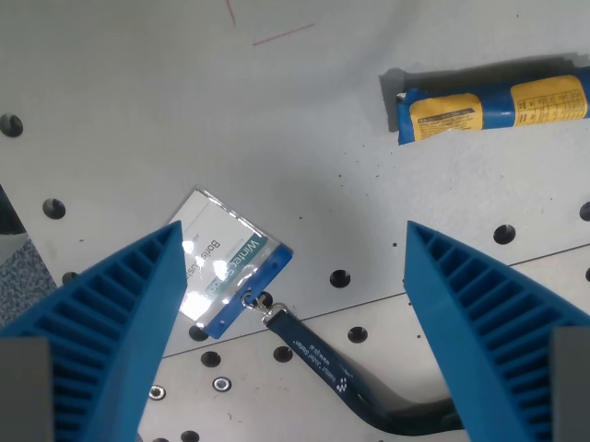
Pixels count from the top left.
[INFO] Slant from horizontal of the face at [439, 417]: 77°
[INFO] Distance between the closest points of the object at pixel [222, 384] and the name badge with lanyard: 0.069 meters
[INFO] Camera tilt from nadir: 23°
